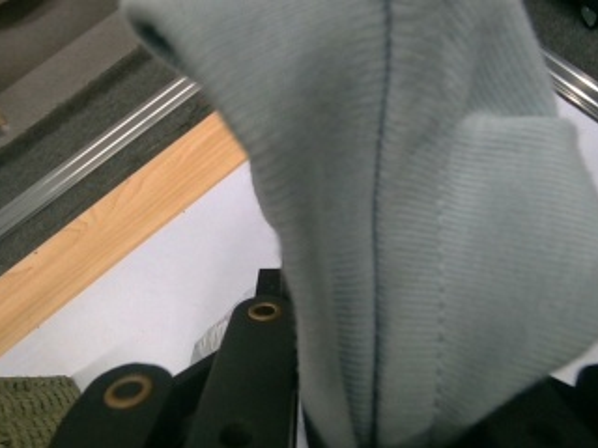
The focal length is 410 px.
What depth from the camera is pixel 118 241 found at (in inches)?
18.49

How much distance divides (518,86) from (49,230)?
1.31 meters

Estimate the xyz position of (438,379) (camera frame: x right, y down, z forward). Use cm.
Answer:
(2.1, 2.3, 6.1)

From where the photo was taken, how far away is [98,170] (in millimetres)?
1178

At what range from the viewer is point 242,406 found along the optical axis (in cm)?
6.0

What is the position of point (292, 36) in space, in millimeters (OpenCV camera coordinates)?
(-1, -24, 51)

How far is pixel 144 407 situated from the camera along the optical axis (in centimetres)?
6.0

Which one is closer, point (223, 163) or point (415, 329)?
point (415, 329)

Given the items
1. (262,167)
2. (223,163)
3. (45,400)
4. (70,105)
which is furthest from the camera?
(70,105)

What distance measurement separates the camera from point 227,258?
0.43m

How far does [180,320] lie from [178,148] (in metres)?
0.21

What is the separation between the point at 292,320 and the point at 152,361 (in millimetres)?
374

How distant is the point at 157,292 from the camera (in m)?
0.43

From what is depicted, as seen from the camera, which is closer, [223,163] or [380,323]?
[380,323]

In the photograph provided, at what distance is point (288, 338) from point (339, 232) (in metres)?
0.03

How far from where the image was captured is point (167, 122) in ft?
3.96

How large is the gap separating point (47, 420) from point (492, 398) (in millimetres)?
392

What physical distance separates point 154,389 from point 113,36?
154.3cm

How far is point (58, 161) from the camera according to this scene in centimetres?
119.8

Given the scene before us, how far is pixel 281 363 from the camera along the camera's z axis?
0.07 m

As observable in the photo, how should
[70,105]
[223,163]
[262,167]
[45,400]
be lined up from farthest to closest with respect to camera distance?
[70,105]
[223,163]
[45,400]
[262,167]

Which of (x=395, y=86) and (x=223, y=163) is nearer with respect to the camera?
(x=395, y=86)

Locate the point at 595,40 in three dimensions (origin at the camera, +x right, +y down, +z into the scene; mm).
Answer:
(844, -525, 1166)
